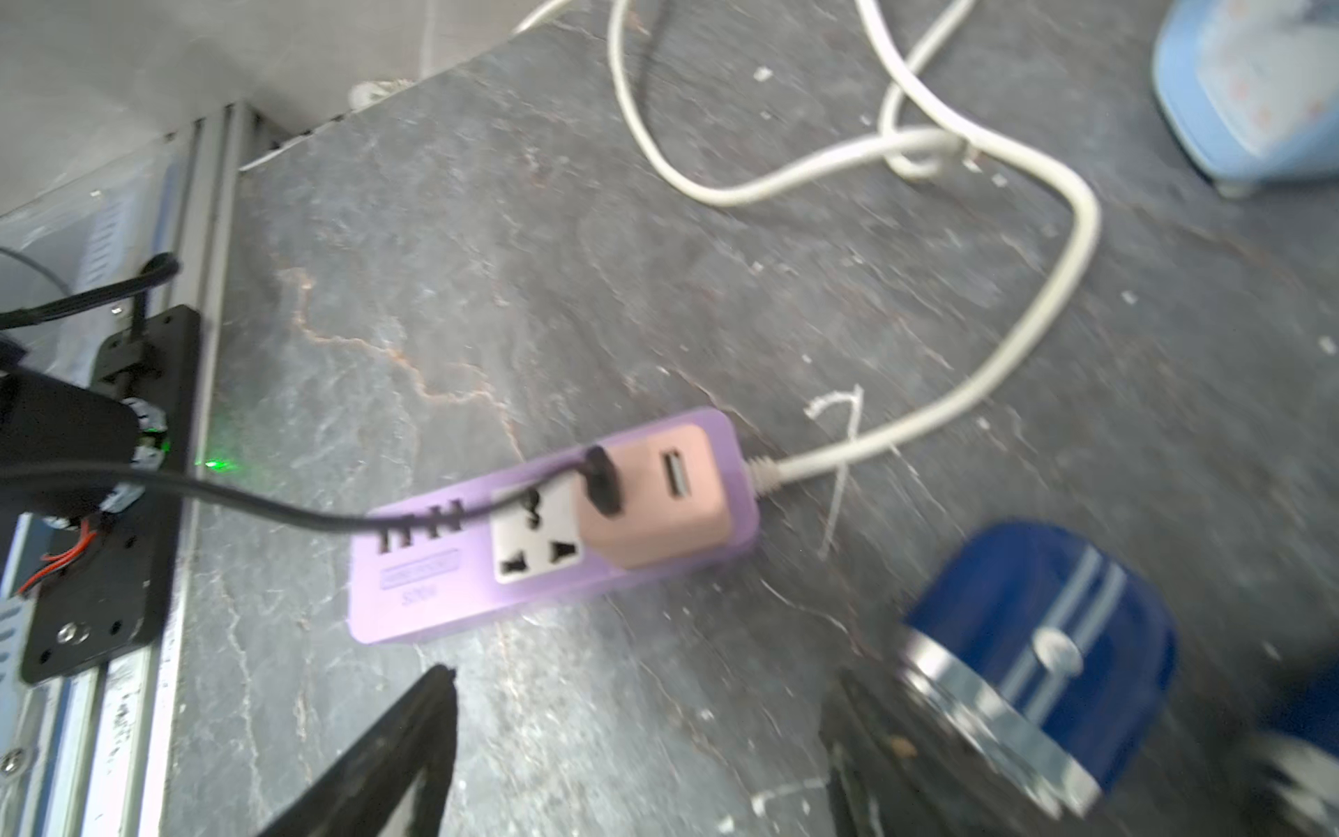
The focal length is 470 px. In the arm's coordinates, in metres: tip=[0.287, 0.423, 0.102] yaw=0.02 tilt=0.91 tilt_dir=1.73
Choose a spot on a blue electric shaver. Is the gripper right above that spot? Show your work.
Blue electric shaver: pixel (1037, 651)
Going straight down, the gripper lands at: (689, 672)
Offset right in the picture ≈ 0.100 m
Offset up in the picture ≈ 0.007 m
Picture right, in the arm's axes = (cos(yaw), sin(yaw)) = (cos(0.02), sin(0.02)) = (1.000, 0.020)
Picture up, in the arm's axes = (-sin(yaw), cos(yaw)) = (-0.020, 1.000)
Move = offset right * picture right + offset up * picture up = 0.100 * (1.000, 0.020) + 0.007 * (-0.020, 1.000) = (0.100, 0.009) m
Target = tip + move = (0.287, 0.423) + (0.100, 0.009) = (0.387, 0.432) m
Length of the move = sqrt(0.100^2 + 0.009^2) = 0.100 m
Lined up (within 0.02 m)? 0.100 >= 0.02, so no
